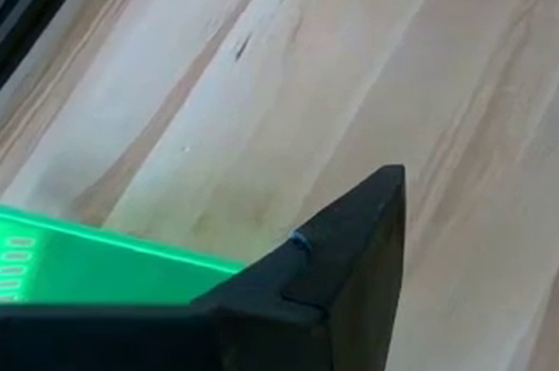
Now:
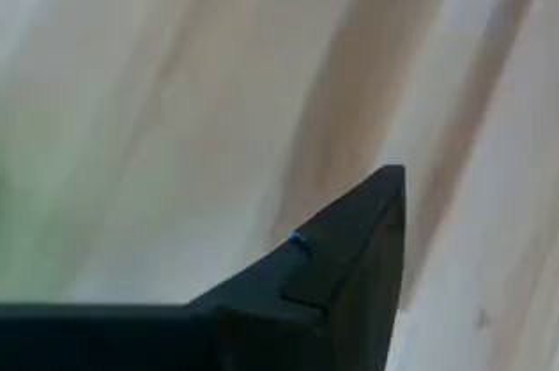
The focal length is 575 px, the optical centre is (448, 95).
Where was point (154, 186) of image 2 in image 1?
[418, 328]
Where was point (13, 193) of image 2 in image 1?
hidden
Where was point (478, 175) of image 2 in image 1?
out of view
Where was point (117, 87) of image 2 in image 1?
hidden
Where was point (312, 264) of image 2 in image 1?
on the gripper
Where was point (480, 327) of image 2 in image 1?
out of view
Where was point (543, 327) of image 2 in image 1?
out of view
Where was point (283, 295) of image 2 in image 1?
on the gripper
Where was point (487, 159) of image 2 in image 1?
out of view
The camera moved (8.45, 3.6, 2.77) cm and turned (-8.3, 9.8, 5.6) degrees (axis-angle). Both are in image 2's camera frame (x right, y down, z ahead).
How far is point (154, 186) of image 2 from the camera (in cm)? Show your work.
Match in image 1: (418, 328)
Lens distortion: small
With the camera's turn undone = (418, 328) rotated by (8.3, -9.8, -5.6) degrees = (340, 246)
Shift in x = 340 - 154 = 186 px
Pixels from centre = 340 - 448 = -108 px
Depth = (focal length * move right - pixels from centre * move ahead) / shift = (575 * 8.45 - (-108) * 2.77) / 186 = (4858.75 - (-299.16)) / 186 = 5157.91 / 186 = 27.7 cm
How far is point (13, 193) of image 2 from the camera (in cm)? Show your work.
Match in image 1: hidden, so can't triangulate
Depth by eye ~ 26.6 cm
